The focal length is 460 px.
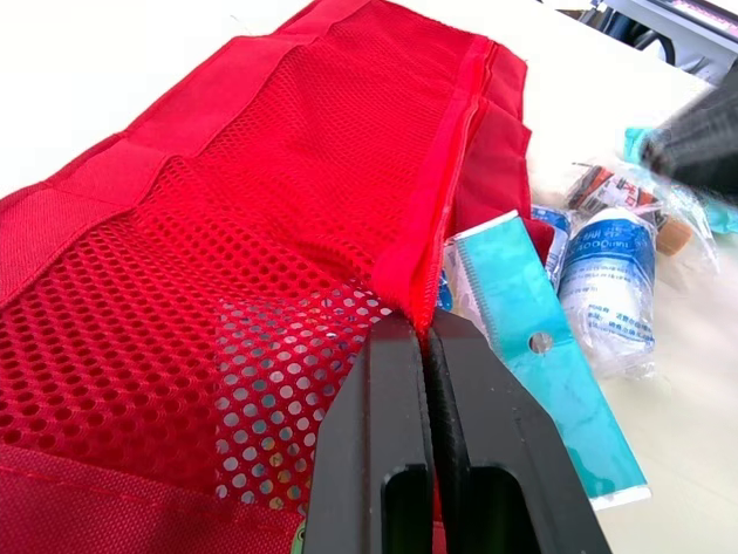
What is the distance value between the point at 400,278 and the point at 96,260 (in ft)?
0.26

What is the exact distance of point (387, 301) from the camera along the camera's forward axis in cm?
10.2

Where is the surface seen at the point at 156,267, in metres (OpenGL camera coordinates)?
(-0.055, 0.002, -0.118)

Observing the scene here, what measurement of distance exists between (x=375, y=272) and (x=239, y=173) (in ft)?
0.21

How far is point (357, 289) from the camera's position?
11.9 centimetres

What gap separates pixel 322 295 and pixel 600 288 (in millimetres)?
131

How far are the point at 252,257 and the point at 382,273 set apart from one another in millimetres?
37

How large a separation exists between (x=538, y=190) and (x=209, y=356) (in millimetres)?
216

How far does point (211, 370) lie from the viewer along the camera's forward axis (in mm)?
100

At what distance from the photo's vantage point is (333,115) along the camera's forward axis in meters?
0.17

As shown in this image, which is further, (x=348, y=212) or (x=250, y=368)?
(x=348, y=212)

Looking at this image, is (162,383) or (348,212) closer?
(162,383)

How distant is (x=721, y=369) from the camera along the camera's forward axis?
214 mm

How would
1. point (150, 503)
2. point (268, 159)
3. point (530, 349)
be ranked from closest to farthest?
point (150, 503), point (530, 349), point (268, 159)

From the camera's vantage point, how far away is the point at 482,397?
0.07 meters

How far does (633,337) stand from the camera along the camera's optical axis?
177 millimetres

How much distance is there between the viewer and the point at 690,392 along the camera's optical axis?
0.653ft

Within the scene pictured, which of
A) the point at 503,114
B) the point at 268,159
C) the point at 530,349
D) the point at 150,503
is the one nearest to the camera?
the point at 150,503

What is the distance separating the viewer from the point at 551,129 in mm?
322

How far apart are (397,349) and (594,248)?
0.558 ft

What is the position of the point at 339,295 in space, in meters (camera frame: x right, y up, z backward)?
(-0.008, -0.005, -0.118)

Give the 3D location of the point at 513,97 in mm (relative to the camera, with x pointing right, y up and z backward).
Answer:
(89, 111, -281)

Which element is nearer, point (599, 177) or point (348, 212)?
point (348, 212)
